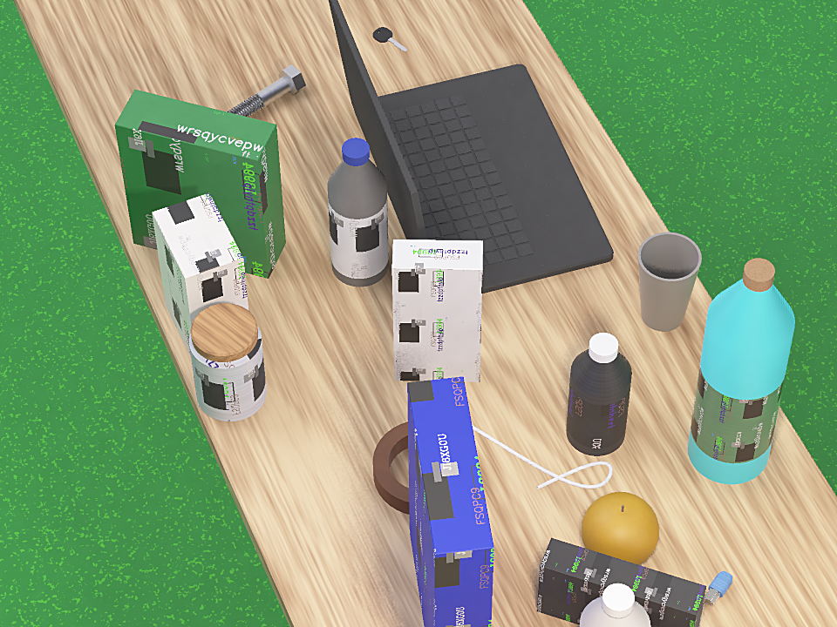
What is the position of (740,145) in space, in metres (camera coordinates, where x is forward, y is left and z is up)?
(3.995, -0.549, 0.286)

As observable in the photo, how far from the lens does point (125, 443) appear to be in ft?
11.884

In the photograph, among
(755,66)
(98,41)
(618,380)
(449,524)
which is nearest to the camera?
(449,524)

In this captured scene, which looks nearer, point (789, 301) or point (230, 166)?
point (230, 166)

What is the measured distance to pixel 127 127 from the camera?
8.385 feet

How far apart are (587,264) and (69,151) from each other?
1545 mm

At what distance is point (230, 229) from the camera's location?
2.636m

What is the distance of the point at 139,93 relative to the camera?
2.586m

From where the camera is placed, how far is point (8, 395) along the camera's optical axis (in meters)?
3.680

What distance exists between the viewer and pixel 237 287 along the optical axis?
8.283ft

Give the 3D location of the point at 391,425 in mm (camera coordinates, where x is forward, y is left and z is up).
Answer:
(2559, 29, -122)

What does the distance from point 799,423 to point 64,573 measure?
3.769 ft

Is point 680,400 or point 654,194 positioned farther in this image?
point 654,194

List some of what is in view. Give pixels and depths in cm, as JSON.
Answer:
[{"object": "box", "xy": [447, 508], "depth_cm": 217.2}]

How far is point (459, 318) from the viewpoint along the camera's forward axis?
8.214 ft

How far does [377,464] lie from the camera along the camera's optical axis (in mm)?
2498

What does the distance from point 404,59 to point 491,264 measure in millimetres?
352

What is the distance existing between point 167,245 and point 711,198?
1612 millimetres
